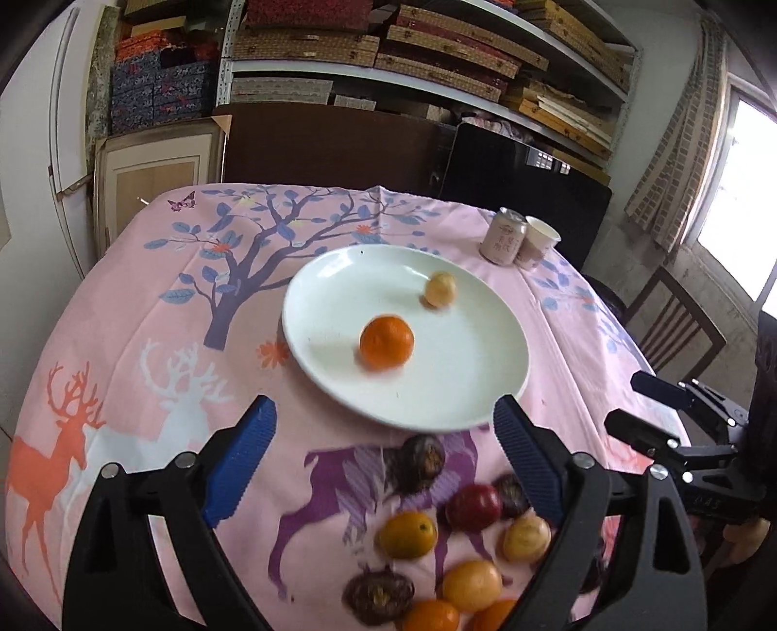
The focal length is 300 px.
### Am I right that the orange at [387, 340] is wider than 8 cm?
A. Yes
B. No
B. No

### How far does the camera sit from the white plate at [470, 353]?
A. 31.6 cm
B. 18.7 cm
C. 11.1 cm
A. 31.6 cm

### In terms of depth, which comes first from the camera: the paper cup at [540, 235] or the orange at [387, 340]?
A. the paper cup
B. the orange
B. the orange

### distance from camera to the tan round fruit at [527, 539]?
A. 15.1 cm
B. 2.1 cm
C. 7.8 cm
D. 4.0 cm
A. 15.1 cm

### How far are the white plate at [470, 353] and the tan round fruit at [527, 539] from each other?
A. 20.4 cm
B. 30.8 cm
A. 20.4 cm

